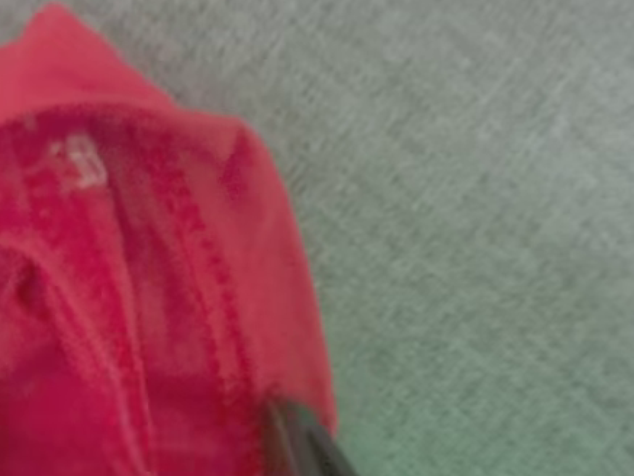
Seen from the camera, the spot at pixel (x=470, y=6) lies at a depth of 11.8 cm.
Seen from the camera, the spot at pixel (x=554, y=190) lies at a depth of 11.9 cm.
Seen from the camera, the spot at pixel (x=479, y=83) lies at a depth of 11.8 cm.
Seen from the camera, the spot at pixel (x=525, y=314) lies at a depth of 11.5 cm.
Seen from the camera, the spot at pixel (x=420, y=12) lies at a depth of 11.6 cm.
